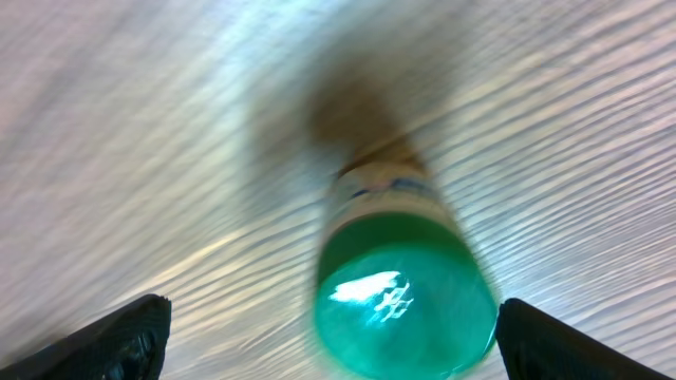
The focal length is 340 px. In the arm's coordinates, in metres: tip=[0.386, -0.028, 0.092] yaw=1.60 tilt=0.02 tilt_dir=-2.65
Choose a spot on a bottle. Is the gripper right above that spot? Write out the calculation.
Bottle: at (405, 311)
Going straight down, the gripper lands at: (335, 280)
Gap right in the picture ≈ 0.023 m
Gap up in the picture ≈ -0.009 m
Picture right, in the arm's axes = (cos(yaw), sin(yaw)) = (cos(1.60), sin(1.60)) = (-0.029, 1.000)
Picture up, in the arm's axes = (-sin(yaw), cos(yaw)) = (-1.000, -0.029)
Move = gap right × picture right + gap up × picture up = 0.023 × (-0.029, 1.000) + (-0.009) × (-1.000, -0.029) = (0.008, 0.023) m
Goal = tip + move = (0.386, -0.028) + (0.008, 0.023) = (0.394, -0.005) m
Length of the move = √(0.008² + 0.023²) = 0.024 m
Lined up (within 0.02 m)? 0.024 ≥ 0.02, so no
